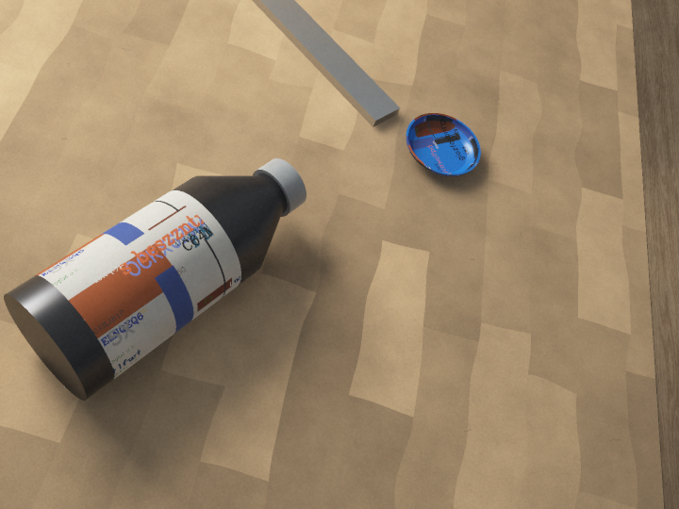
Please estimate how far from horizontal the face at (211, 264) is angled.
46 deg
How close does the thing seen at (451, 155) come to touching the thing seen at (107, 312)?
97 millimeters
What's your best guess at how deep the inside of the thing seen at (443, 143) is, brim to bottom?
7 millimeters
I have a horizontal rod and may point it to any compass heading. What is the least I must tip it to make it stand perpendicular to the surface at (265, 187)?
61 deg
